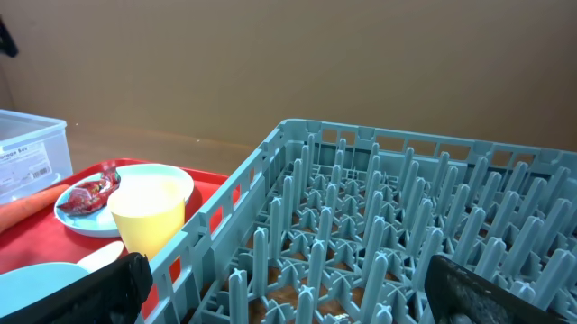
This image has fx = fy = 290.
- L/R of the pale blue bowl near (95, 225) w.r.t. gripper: left
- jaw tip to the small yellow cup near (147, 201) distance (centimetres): 28.1
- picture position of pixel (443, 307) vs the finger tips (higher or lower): lower
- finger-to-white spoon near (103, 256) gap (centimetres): 31.4
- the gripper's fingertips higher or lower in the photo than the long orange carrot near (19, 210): lower
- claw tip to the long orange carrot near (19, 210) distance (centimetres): 44.6
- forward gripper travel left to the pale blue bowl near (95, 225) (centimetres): 23.7
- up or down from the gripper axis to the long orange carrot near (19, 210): down
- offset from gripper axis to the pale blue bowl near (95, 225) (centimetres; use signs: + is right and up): (-25.2, -16.4)
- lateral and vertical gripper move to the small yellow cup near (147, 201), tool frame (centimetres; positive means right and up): (-15.7, -10.6)
